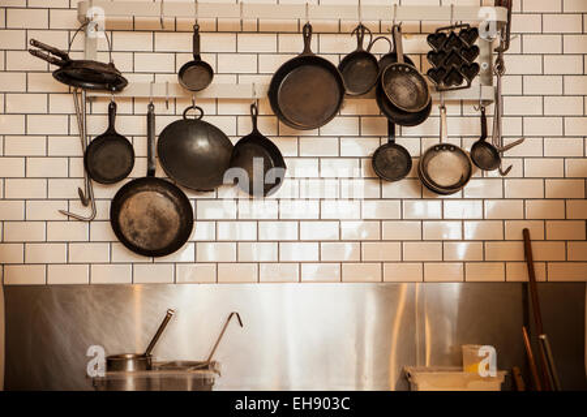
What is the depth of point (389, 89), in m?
2.697
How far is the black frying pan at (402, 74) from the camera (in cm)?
269.9
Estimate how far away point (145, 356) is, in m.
2.536
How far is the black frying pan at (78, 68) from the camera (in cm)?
254.7
